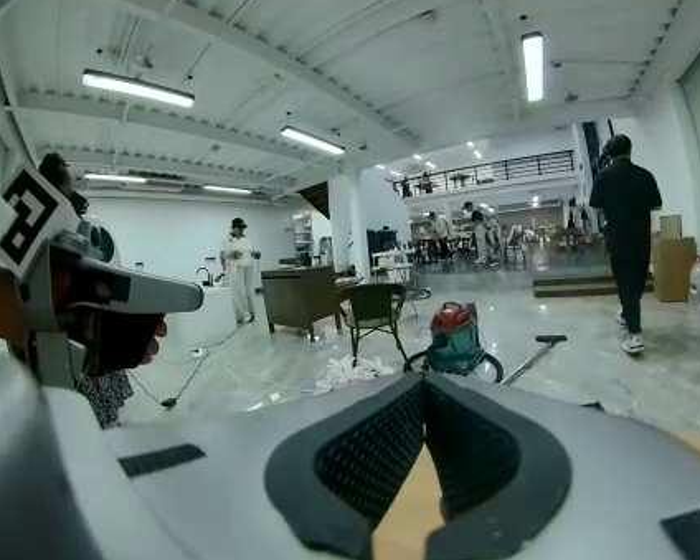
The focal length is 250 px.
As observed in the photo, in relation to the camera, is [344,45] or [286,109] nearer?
[344,45]

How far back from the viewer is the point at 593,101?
1.93 m

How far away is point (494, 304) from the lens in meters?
2.87

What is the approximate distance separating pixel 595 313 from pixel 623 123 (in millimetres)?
3478

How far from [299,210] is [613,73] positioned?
645.5cm

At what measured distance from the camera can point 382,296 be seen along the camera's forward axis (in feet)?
5.48

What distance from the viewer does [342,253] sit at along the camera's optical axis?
5490mm

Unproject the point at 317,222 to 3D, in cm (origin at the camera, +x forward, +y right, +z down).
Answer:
(559.8, -74.2, -126.6)

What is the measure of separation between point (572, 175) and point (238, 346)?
241.86 inches

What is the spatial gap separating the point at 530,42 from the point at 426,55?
43.42 inches

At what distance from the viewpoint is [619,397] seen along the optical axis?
756mm

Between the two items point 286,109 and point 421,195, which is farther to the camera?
point 421,195

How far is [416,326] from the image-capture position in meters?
2.68

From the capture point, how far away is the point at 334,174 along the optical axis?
5358 mm

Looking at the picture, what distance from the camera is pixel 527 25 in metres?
1.18

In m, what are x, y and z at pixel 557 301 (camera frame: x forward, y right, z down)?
(2.407, 2.517, 0.345)

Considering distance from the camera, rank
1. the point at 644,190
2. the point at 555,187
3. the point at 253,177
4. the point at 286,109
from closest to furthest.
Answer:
the point at 644,190, the point at 286,109, the point at 555,187, the point at 253,177

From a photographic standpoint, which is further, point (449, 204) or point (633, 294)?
point (449, 204)

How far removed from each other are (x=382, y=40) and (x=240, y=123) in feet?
8.04

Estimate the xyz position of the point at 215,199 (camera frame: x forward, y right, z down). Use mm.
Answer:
(5549, -3160, -1745)

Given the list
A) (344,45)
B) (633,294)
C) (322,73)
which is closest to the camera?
(633,294)

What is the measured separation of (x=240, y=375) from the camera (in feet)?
6.76

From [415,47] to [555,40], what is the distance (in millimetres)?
1492
